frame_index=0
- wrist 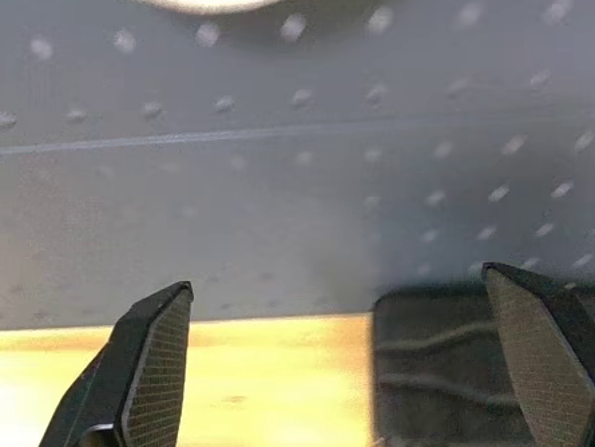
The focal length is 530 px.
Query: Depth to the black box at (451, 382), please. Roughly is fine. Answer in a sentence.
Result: The black box at (451, 382) has a depth from the camera of 25 centimeters.
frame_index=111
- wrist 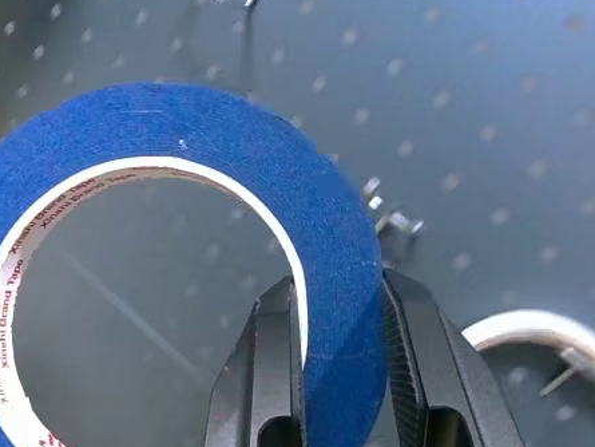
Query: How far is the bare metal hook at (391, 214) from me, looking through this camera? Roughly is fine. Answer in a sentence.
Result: The depth of the bare metal hook at (391, 214) is 26 centimeters.
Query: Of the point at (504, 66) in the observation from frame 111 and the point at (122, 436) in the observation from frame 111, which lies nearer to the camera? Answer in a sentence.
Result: Of the point at (504, 66) in the observation from frame 111 and the point at (122, 436) in the observation from frame 111, the camera is closer to the point at (504, 66) in the observation from frame 111.
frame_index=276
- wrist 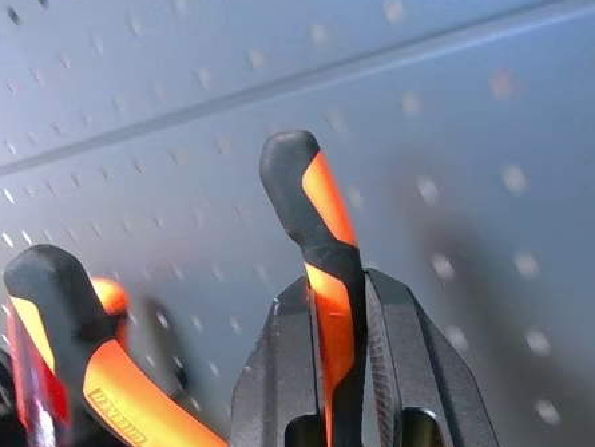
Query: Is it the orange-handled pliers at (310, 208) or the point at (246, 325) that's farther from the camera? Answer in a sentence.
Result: Measured from the camera, the farther of the orange-handled pliers at (310, 208) and the point at (246, 325) is the point at (246, 325).
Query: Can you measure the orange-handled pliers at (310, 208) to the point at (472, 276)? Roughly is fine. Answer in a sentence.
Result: The vector from the orange-handled pliers at (310, 208) to the point at (472, 276) has a length of 7 centimeters.
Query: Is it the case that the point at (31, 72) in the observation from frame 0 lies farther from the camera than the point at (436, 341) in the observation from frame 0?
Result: no
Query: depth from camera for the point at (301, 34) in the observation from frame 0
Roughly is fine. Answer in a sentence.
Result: Relative to the camera, the point at (301, 34) in the observation from frame 0 sits at a depth of 21 centimeters.
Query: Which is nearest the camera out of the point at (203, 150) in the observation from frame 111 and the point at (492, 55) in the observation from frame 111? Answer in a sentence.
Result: Weighing the point at (203, 150) in the observation from frame 111 against the point at (492, 55) in the observation from frame 111 for camera distance, the nearer is the point at (203, 150) in the observation from frame 111.
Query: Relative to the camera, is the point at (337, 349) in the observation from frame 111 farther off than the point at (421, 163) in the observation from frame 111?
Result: no
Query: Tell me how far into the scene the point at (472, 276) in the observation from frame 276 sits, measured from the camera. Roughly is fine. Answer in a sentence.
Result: The depth of the point at (472, 276) in the observation from frame 276 is 16 centimeters.
